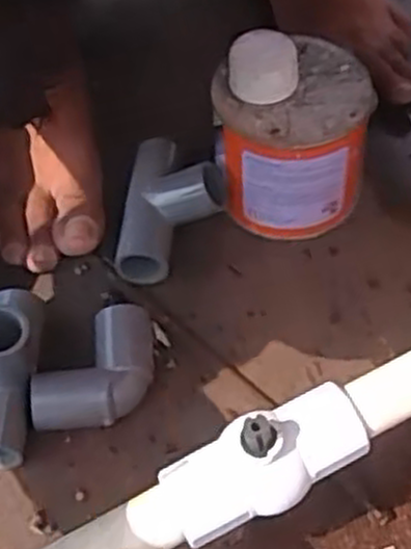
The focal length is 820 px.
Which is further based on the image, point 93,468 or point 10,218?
point 10,218

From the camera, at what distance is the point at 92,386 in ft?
1.52

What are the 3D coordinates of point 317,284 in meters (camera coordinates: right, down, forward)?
(0.073, 0.006, 0.531)

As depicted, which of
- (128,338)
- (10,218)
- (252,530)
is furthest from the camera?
(10,218)

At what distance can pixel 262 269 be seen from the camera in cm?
53.8

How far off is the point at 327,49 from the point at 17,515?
1.107ft

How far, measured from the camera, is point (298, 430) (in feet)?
1.14

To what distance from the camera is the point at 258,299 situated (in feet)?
1.72

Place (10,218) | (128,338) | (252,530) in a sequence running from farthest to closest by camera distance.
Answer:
1. (10,218)
2. (128,338)
3. (252,530)

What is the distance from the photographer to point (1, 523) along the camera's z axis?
0.45 m

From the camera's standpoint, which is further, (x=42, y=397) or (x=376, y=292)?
(x=376, y=292)

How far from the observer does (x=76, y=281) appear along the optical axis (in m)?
0.54

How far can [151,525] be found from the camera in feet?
1.13

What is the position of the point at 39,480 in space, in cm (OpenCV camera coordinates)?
(-9.1, 11.4, 46.5)

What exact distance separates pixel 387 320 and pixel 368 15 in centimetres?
26.7

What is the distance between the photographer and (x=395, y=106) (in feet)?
2.01

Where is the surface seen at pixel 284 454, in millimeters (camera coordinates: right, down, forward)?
(33, 75, 343)

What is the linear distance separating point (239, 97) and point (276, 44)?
39 millimetres

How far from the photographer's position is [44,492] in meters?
0.46

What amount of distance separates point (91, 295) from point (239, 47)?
0.594 ft

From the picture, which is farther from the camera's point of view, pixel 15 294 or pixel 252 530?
pixel 15 294

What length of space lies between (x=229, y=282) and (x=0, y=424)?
0.543 feet

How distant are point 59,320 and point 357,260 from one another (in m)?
0.20
